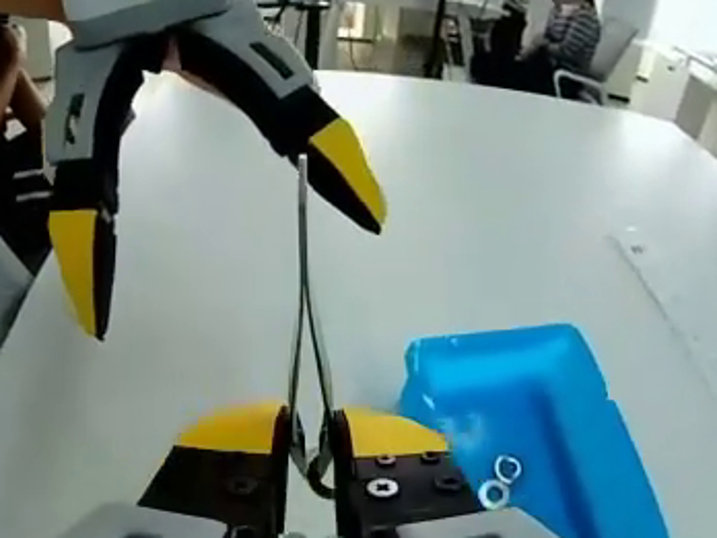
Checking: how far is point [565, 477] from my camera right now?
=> 23.0 centimeters
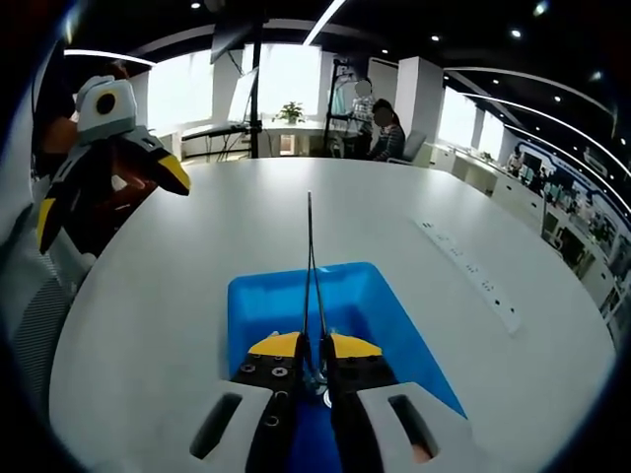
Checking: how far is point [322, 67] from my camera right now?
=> 305.9 centimeters
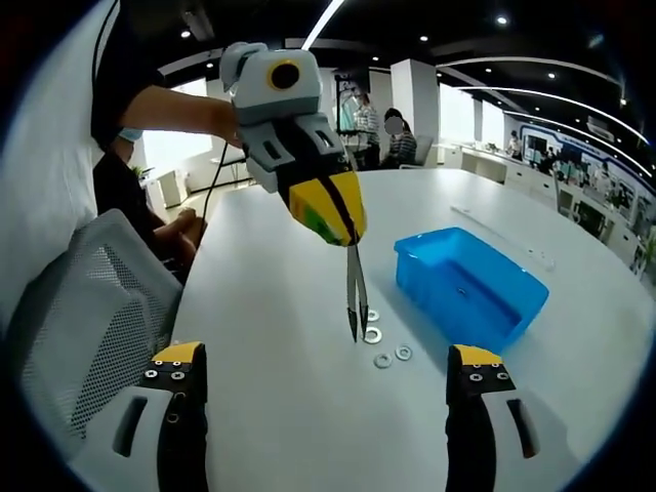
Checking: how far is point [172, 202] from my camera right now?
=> 324.1 centimeters
